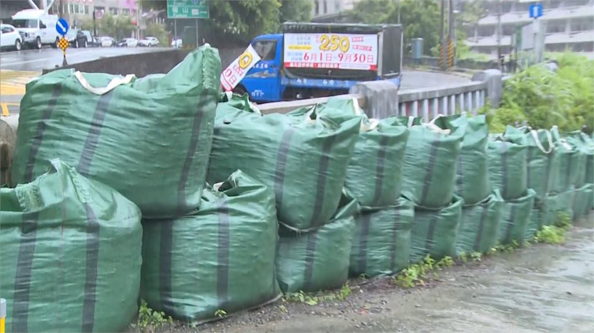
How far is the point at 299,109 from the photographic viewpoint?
441 cm

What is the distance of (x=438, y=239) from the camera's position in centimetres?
455

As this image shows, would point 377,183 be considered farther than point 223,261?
Yes

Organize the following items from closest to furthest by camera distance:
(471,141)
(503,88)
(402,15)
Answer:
(471,141)
(503,88)
(402,15)

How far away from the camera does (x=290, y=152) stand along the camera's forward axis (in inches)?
136

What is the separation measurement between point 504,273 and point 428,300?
106 cm

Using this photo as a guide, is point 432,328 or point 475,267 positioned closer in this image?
point 432,328

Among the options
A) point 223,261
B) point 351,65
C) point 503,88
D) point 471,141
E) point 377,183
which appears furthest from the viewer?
point 351,65

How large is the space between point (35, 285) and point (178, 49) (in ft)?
73.9

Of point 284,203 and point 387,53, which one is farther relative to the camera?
point 387,53

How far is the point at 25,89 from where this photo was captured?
309cm

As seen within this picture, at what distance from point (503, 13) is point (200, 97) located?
28.8 metres

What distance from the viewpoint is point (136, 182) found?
2.92 meters

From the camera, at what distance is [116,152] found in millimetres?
2883

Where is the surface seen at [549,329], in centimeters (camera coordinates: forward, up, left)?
(366, -92, -143)

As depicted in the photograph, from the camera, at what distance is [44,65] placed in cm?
2302

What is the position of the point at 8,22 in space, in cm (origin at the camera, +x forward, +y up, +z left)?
(2098, 466, 934)

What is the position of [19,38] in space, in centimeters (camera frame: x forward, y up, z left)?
(2647, 522, 1133)

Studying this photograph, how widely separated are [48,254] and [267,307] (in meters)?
1.31

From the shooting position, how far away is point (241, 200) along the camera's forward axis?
10.5ft

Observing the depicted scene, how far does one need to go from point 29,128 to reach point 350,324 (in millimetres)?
1878

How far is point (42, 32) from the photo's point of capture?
27031 mm

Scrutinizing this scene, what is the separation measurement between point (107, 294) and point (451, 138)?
259 cm
